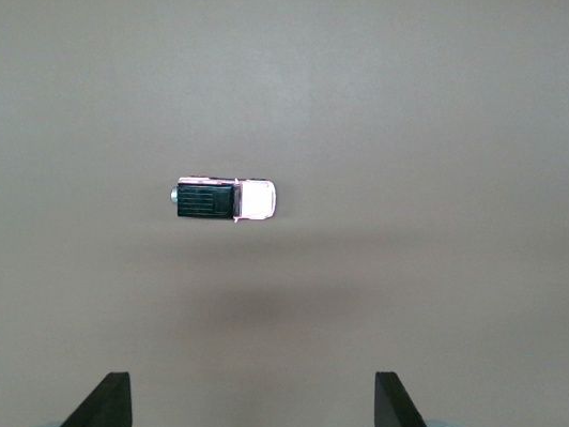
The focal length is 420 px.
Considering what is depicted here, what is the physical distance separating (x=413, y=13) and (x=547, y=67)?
0.188 meters

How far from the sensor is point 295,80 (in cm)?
53.9

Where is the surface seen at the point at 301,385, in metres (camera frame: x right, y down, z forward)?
(0.024, 0.253, 0.600)

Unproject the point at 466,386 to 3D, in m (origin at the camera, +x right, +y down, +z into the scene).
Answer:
(0.268, 0.255, 0.602)

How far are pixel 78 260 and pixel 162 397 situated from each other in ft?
0.767

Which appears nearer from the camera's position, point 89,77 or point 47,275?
point 89,77

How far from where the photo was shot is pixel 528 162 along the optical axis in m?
0.557

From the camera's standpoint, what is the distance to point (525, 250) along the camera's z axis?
57.4cm

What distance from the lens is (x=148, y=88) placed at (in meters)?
0.538

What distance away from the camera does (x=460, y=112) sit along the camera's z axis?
547mm

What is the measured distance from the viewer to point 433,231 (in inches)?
22.41

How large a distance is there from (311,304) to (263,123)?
257mm

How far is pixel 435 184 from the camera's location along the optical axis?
1.837 feet

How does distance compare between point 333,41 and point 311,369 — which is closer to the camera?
point 333,41

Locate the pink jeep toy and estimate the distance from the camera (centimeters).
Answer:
(224, 200), 52.1 centimeters

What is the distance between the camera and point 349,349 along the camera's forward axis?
0.593 metres

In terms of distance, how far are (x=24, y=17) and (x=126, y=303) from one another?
39.4 cm
